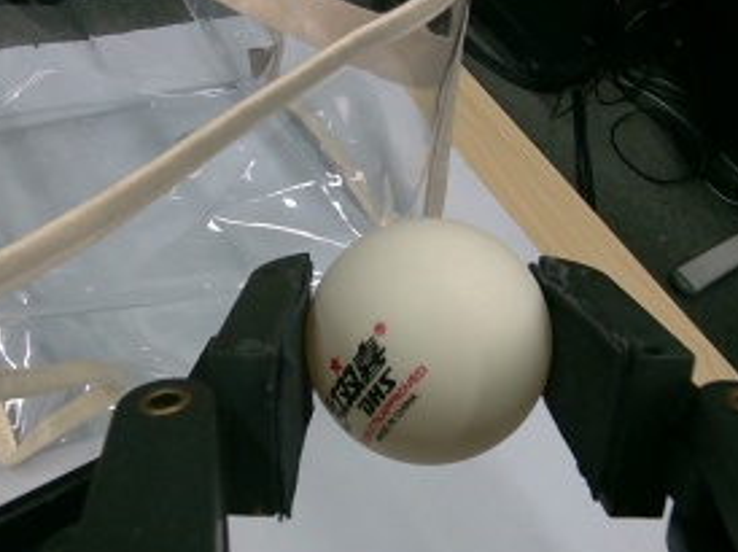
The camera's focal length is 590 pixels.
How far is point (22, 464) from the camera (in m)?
0.264
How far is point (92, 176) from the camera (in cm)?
35.6
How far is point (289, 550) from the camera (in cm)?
27.3
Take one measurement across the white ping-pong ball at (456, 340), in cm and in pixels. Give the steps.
Actual size ≈ 3.5 cm
Edges: (308, 340), (550, 340)
Apparent size = 550 - 308 = 242 px
